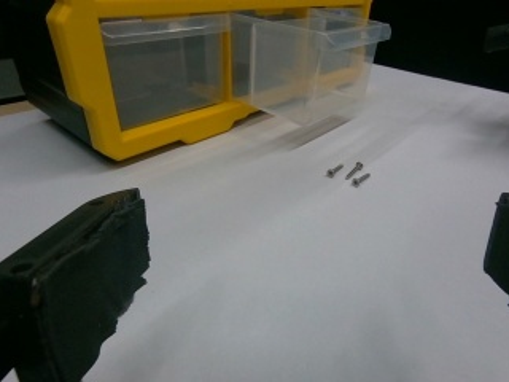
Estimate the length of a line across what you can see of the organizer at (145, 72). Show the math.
Real size ≈ 33.6 cm
Opposite edges: (21, 80), (366, 80)
Size in the image = 366 - 21 = 345 px
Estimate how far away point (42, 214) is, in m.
0.220
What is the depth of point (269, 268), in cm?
20.0
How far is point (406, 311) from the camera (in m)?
0.183
